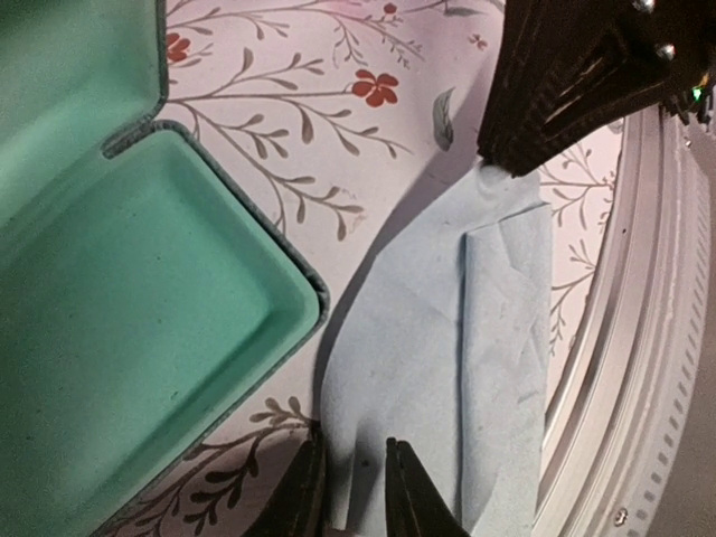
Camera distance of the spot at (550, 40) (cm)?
7.4cm

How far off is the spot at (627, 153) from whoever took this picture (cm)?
17.9cm

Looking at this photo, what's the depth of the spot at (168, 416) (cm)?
8.3cm

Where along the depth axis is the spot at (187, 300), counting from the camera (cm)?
9.1cm

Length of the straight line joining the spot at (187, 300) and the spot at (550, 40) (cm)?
11.2cm

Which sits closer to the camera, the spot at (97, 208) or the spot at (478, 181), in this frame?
the spot at (97, 208)

